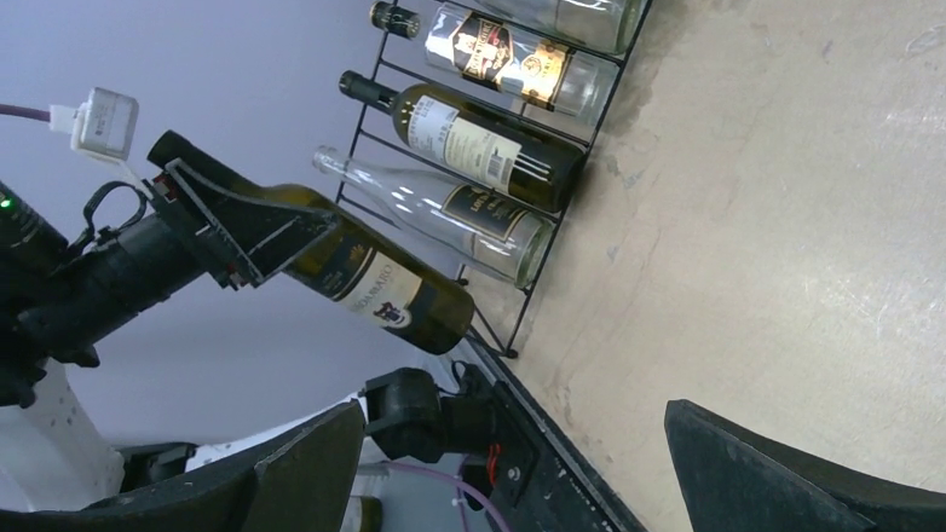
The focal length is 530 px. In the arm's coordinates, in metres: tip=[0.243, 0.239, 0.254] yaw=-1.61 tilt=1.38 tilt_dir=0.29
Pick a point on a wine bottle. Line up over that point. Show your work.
Wine bottle: at (353, 266)
Where the gripper would land: (927, 457)
Gap right in the picture ≈ -0.285 m
Gap up in the picture ≈ 0.174 m
Picture right, in the arm's axes = (cos(yaw), sin(yaw)) = (cos(-1.61), sin(-1.61)) = (-0.039, -0.999)
Picture up, in the arm's axes = (-sin(yaw), cos(yaw)) = (0.999, -0.039)
Move = gap right · picture right + gap up · picture up = -0.285 · (-0.039, -0.999) + 0.174 · (0.999, -0.039) = (0.185, 0.278) m
New position = tip + move = (0.243, 0.239) + (0.185, 0.278) = (0.428, 0.517) m
Distance to move = √(0.185² + 0.278²) = 0.334 m
Lined up already (within 0.02 m)? 0.334 ≥ 0.02, so no
